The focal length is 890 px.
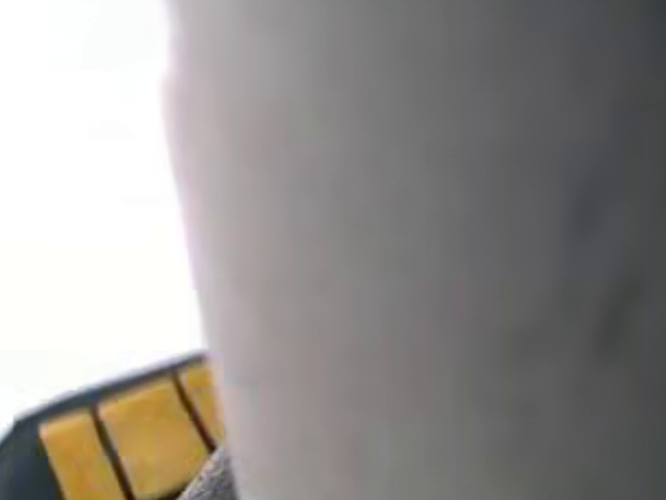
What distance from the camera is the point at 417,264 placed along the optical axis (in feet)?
0.154

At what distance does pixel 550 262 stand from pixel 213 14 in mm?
22

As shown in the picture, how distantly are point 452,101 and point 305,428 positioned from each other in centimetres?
2.4

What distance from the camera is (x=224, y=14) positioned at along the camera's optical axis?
4.8 cm

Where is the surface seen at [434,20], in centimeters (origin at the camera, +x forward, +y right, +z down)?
(4.2, 0.5, -1.1)

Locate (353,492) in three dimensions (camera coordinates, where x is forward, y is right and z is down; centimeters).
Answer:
(5.5, 0.1, 1.5)

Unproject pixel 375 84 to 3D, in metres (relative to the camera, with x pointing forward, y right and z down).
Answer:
(0.045, 0.002, -0.008)

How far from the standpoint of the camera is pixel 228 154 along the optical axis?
0.170 ft

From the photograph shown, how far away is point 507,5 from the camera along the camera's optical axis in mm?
41

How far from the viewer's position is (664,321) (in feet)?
0.142

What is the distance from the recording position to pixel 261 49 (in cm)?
4.8

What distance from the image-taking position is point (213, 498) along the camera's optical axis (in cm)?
7.4

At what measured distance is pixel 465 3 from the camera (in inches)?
1.62

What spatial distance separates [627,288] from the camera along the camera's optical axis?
4.3 cm
